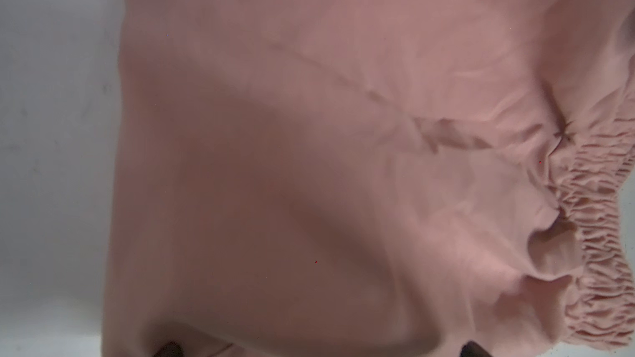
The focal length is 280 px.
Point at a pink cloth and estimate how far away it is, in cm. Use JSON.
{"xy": [388, 127], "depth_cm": 13.8}
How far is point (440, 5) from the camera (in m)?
0.136
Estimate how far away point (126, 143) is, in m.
0.119
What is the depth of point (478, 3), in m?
0.140
